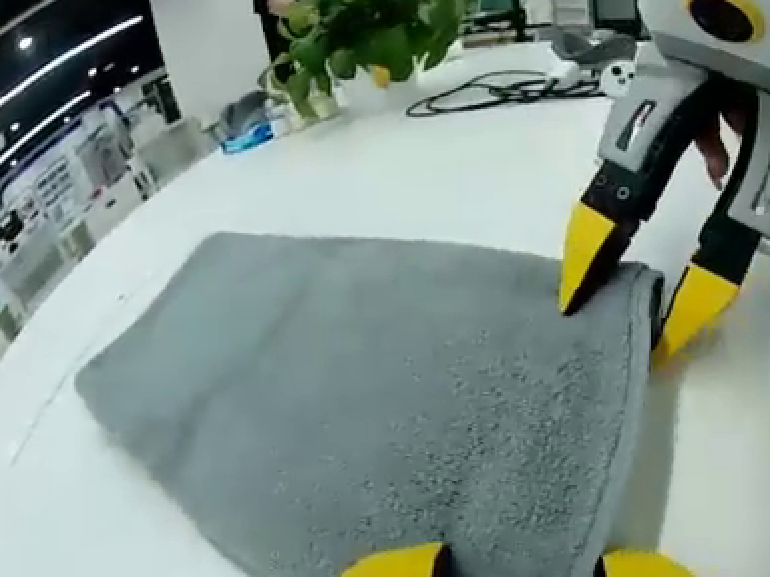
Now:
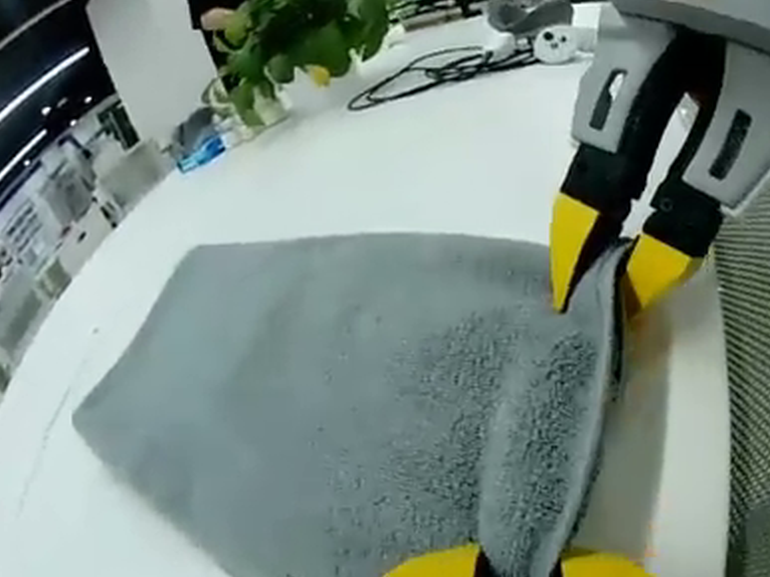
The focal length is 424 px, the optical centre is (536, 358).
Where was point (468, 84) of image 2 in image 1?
[532, 107]
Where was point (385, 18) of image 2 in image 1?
[453, 29]
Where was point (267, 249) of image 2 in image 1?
[320, 242]
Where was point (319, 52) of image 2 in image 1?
[384, 53]
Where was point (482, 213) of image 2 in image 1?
[556, 240]
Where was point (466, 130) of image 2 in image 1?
[533, 153]
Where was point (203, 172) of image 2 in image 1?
[247, 156]
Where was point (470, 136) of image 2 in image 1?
[538, 159]
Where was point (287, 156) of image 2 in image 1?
[340, 152]
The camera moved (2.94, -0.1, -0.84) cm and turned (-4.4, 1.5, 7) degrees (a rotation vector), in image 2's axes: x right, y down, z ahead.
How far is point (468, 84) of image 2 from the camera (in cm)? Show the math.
Match in image 1: (532, 107)
Lens distortion: too large to triangulate
Depth ≈ 47.7 cm
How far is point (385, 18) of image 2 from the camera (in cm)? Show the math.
Match in image 1: (453, 29)
Lens distortion: too large to triangulate
Depth ≈ 47.1 cm
